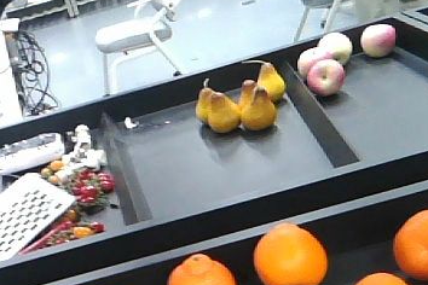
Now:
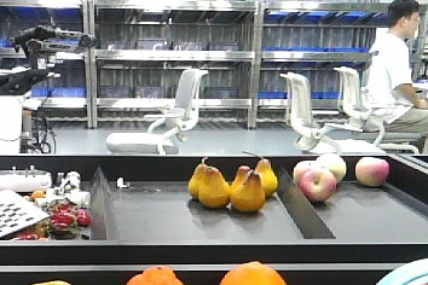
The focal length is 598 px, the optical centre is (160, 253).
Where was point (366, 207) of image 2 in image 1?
[381, 88]
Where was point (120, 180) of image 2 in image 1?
[127, 120]
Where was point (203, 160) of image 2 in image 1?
[205, 82]
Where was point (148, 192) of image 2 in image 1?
[158, 127]
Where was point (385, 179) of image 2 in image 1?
[393, 45]
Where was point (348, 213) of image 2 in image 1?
[364, 102]
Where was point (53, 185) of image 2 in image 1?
[67, 149]
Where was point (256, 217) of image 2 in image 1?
[272, 134]
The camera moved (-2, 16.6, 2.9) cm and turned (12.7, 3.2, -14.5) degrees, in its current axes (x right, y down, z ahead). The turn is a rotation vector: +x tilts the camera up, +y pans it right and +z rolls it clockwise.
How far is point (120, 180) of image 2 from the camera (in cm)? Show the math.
Match in image 1: (127, 120)
Lens distortion: small
With the camera's turn undone = (127, 120) rotated by (-12.7, -3.2, 14.5) degrees = (112, 245)
Parallax in y = 245 - 180 = 65 px
Pixels from centre = 245 - 253 = -8 px
Depth = (focal length × move down - pixels from centre × move ahead) / parallax = (598 × 16.6 - (-8) × 2.9) / 65 = (9926.8 - (-23.2)) / 65 = 9950 / 65 = 153.1 cm
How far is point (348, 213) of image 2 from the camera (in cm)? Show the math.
Match in image 1: (364, 102)
Lens distortion: small
With the camera's turn undone = (364, 102) rotated by (-12.7, -3.2, 14.5) degrees = (337, 287)
Parallax in y = 287 - 213 = 74 px
Pixels from centre = 287 - 253 = 34 px
Depth = (focal length × move down - pixels from centre × move ahead) / parallax = (598 × 16.6 - 34 × 2.9) / 74 = (9926.8 - 98.6) / 74 = 9828.2 / 74 = 132.8 cm
